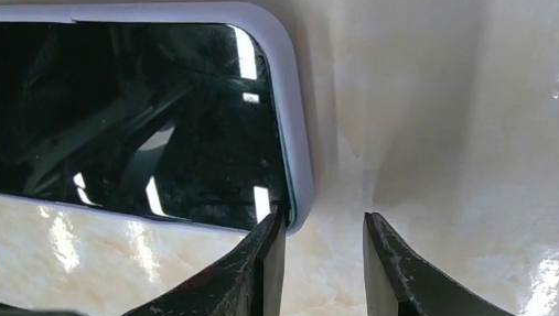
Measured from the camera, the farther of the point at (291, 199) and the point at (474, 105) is the point at (291, 199).
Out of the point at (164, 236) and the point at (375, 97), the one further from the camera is the point at (164, 236).
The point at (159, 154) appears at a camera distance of 161 mm.
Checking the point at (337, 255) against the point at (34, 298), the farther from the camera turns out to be the point at (34, 298).
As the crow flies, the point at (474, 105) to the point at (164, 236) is 132 mm.
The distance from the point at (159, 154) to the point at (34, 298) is 156 mm.
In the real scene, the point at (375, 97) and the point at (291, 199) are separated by 41 mm, point to point.
